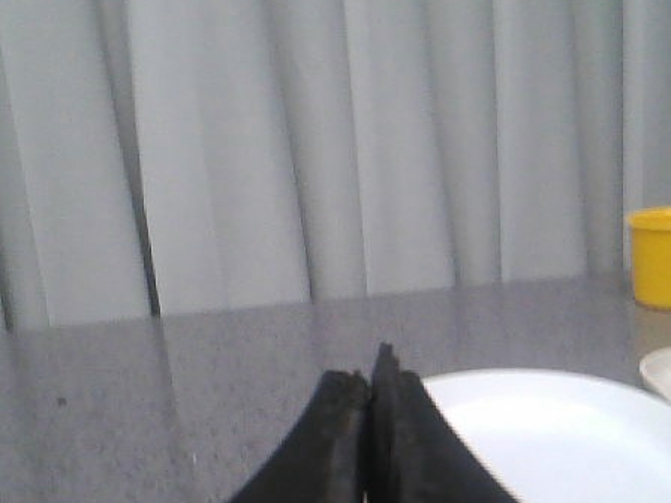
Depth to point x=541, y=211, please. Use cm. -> 69.3 centimetres or so.
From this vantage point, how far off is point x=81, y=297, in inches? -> The depth is 28.6 inches.
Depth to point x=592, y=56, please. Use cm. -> Its depth is about 67.9 centimetres.
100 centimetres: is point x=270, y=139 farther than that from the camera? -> Nope.
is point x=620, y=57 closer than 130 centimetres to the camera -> Yep.
